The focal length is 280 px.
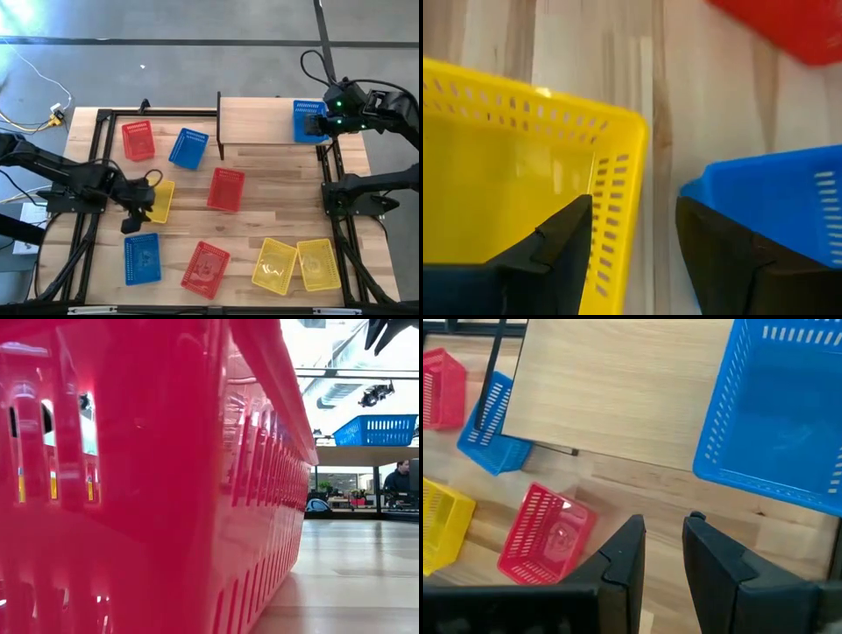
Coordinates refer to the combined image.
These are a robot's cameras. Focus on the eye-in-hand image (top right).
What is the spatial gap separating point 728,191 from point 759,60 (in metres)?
0.12

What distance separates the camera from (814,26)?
0.23m

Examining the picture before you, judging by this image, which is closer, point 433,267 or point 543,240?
point 433,267

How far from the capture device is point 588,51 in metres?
0.20

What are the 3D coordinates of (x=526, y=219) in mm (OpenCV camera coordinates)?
(-68, 40, 176)

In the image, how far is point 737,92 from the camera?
24.6 centimetres

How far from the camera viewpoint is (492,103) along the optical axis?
5.61 inches

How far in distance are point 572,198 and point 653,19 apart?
153mm

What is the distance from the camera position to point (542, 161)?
0.18 meters

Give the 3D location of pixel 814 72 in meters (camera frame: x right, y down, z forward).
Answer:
(0.173, -0.081, 0.280)

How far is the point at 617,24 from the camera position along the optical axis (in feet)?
0.71

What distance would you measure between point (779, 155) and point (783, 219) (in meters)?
0.09

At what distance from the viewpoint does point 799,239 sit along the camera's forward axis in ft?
0.80

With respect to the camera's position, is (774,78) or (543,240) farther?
(774,78)

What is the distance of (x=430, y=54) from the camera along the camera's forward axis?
168mm

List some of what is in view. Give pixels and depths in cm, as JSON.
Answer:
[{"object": "blue basket", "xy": [794, 197], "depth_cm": 24.7}]

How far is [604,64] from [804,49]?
17.7 centimetres

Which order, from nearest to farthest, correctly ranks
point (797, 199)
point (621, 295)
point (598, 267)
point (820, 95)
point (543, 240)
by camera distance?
point (543, 240)
point (621, 295)
point (598, 267)
point (797, 199)
point (820, 95)
